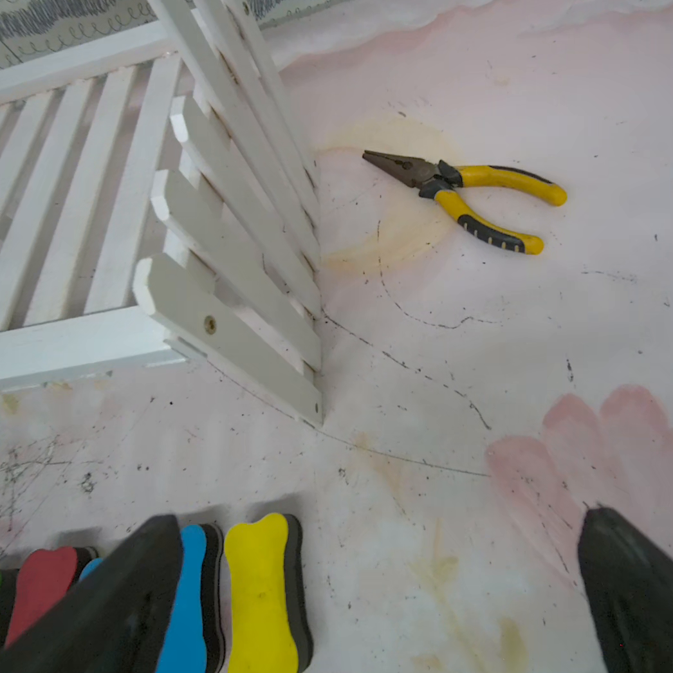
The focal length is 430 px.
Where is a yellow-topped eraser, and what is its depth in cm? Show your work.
Pixel: (273, 643)
Endpoints: (231, 598), (303, 597)
Size in pixels = sqrt((303 - 231)^2 + (598 - 597)^2) = 72 px
True size: about 3.7 cm
Distance from the camera = focal length * true size / size in pixels = 430 * 3.7 / 72 = 22.1 cm
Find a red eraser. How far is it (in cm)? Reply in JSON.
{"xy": [49, 573], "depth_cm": 25.5}
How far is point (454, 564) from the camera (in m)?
0.227
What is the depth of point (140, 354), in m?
0.154
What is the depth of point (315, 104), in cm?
41.8
